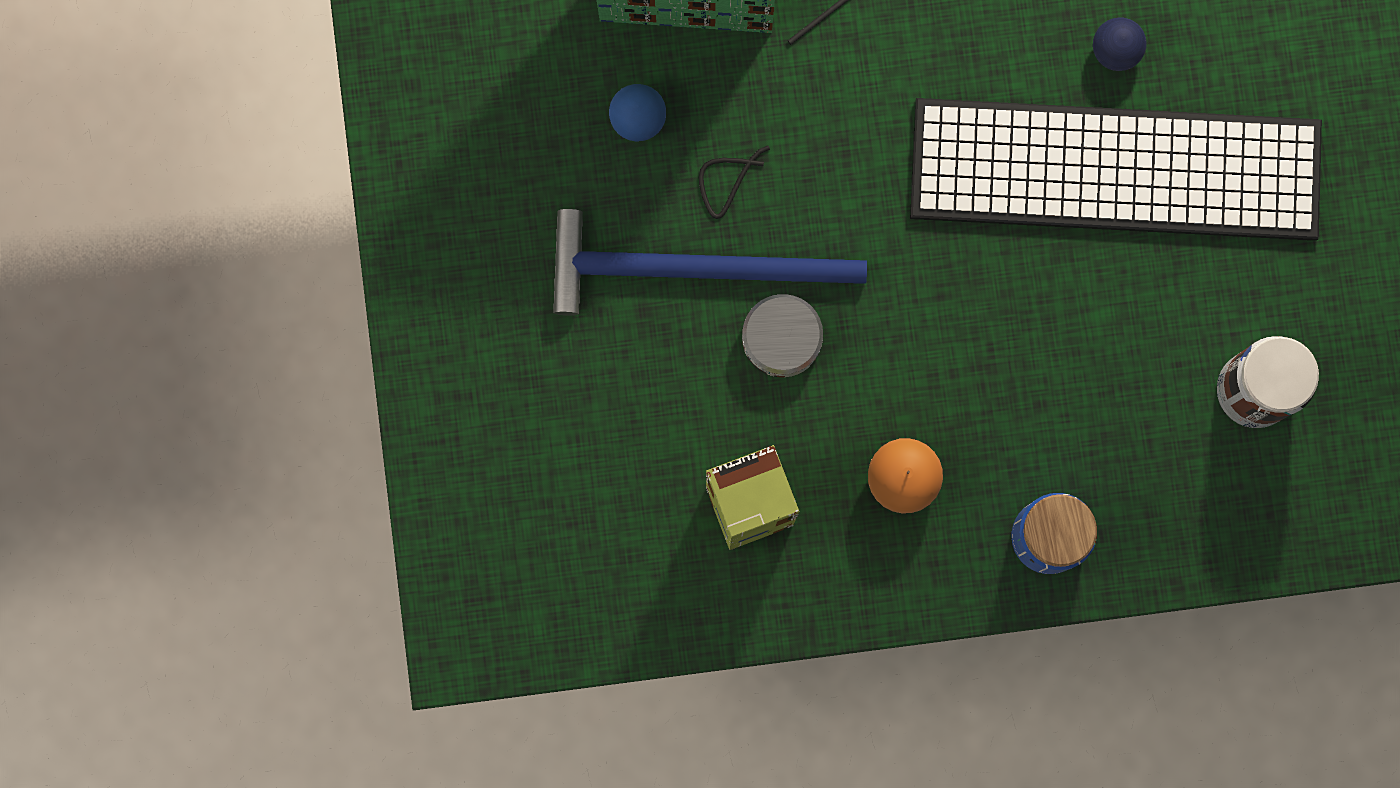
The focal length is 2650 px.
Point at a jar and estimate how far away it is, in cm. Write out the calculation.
Position in the image: (1267, 382)
Opposite edges: (1249, 346), (1285, 417)
Size in pixels = sqrt((1285 - 1249)^2 + (417 - 346)^2) = 80 px
Real size ≈ 8.1 cm
Distance from the camera = focal length * real size / size in pixels = 2650 * 8.1 / 80 = 268.3 cm
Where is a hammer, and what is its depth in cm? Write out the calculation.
Position in the image: (679, 265)
Opposite edges: (555, 261), (866, 274)
Size in pixels = sqrt((866 - 555)^2 + (274 - 261)^2) = 311 px
Real size ≈ 32.9 cm
Distance from the camera = focal length * real size / size in pixels = 2650 * 32.9 / 311 = 280.3 cm
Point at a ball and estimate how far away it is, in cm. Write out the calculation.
Position in the image: (1119, 44)
Opposite edges: (1120, 17), (1120, 70)
Size in pixels = 70 - 17 = 53 px
Real size ≈ 5.6 cm
Distance from the camera = focal length * real size / size in pixels = 2650 * 5.6 / 53 = 280.0 cm
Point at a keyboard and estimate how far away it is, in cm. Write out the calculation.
Position in the image: (1116, 169)
Opposite edges: (913, 158), (1319, 180)
Size in pixels = sqrt((1319 - 913)^2 + (180 - 158)^2) = 407 px
Real size ≈ 43.3 cm
Distance from the camera = focal length * real size / size in pixels = 2650 * 43.3 / 407 = 281.9 cm
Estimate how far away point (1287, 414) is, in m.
2.70
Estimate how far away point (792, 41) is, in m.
2.86
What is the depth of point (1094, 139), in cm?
283.1
